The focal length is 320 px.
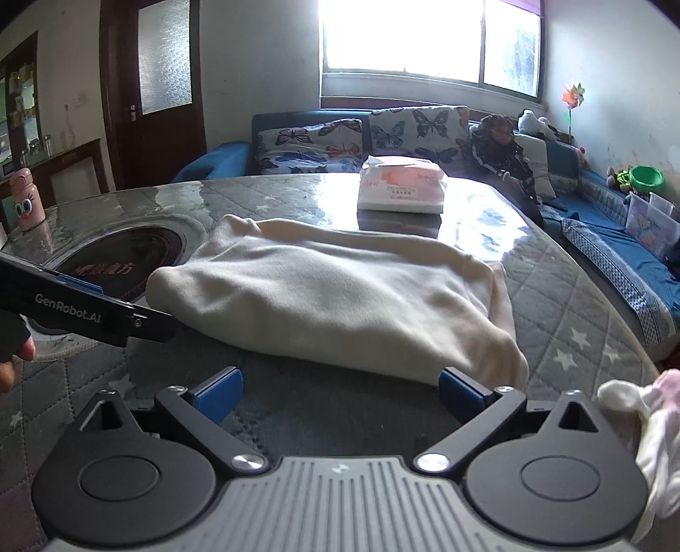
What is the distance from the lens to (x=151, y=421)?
7.7cm

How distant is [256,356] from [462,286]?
6.52 inches

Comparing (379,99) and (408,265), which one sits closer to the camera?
(408,265)

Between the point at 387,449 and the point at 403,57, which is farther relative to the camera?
the point at 403,57

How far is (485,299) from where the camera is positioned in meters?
0.23

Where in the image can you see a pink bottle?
[28, 200]

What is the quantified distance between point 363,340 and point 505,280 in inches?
7.08

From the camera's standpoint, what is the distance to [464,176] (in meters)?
1.67

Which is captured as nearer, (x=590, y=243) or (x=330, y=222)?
(x=330, y=222)

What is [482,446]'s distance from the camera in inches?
2.47

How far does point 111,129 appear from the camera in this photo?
5.526 feet

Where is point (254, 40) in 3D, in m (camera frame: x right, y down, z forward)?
(-0.543, -1.615, 1.458)

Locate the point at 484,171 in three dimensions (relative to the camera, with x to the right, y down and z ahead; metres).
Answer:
(0.789, -0.677, 1.507)

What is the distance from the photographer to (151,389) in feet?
0.60

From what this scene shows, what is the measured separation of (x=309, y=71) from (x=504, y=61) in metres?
1.90

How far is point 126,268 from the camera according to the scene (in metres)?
0.31

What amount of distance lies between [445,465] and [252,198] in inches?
18.72

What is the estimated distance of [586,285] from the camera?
0.906 ft
